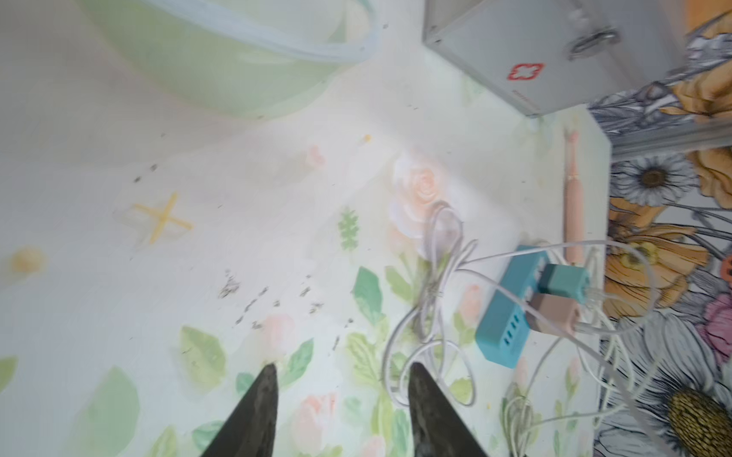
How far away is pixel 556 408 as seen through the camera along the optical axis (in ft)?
1.659

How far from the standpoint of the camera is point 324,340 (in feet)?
0.801

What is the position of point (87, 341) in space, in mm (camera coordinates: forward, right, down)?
(153, -156, 60)

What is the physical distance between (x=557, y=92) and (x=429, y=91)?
19.5cm

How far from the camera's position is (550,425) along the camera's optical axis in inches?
19.31

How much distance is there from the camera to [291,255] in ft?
0.745

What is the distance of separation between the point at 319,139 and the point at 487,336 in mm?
293

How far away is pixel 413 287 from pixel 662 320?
0.637 metres

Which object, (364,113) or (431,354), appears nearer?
(364,113)

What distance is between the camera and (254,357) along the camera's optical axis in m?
0.209

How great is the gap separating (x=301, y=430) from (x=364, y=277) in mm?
125

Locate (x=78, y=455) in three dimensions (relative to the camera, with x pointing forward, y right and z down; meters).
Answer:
(0.151, -0.157, 0.117)

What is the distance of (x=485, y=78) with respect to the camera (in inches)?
14.91

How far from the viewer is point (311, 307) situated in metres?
0.238

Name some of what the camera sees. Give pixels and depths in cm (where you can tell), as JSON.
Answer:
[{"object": "toothbrush", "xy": [574, 211], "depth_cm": 53.2}, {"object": "power strip", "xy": [509, 317], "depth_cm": 36.5}, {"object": "clear greenish bowl", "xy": [218, 41]}]

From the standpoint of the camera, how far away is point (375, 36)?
28.3 centimetres

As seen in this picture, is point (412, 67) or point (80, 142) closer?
point (80, 142)
